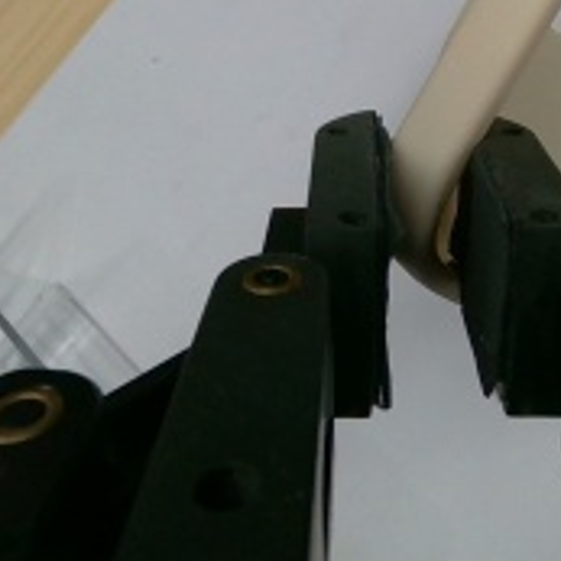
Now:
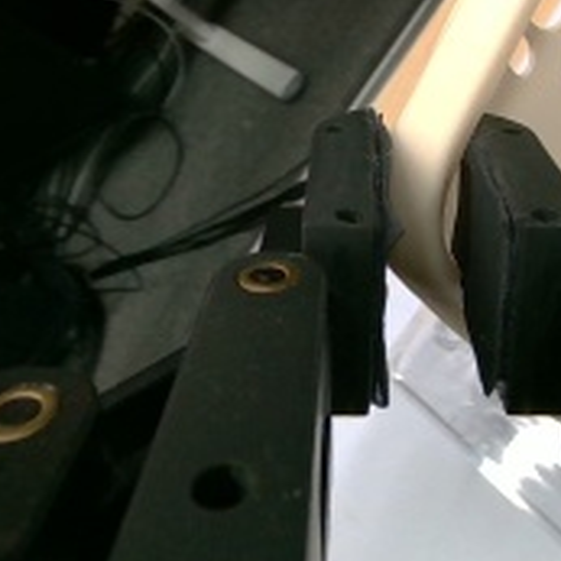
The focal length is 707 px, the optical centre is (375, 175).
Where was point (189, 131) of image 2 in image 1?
out of view
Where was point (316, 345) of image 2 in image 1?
on the gripper
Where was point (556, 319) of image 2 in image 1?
on the gripper
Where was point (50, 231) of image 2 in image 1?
out of view
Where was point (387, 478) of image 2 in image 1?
out of view
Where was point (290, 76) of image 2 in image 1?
out of view
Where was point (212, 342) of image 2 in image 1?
on the gripper
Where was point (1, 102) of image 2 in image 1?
out of view
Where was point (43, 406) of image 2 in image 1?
on the gripper
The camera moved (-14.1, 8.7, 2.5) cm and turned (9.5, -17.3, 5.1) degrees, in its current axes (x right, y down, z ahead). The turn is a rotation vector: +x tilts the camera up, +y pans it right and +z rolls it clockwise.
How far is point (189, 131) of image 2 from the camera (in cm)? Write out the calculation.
Match in image 1: out of view, so can't triangulate
Depth ≈ 162.3 cm
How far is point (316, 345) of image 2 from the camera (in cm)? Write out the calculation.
Match in image 1: it moves with the camera, so can't triangulate
Depth ≈ 6.6 cm
